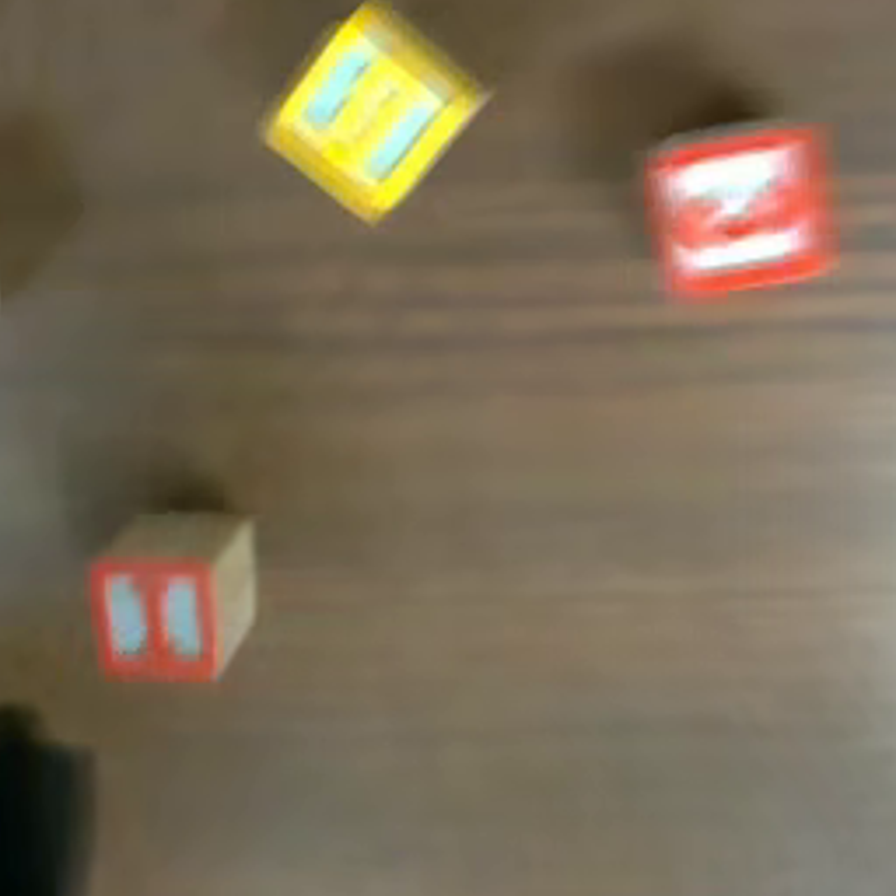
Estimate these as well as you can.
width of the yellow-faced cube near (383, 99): 3 cm
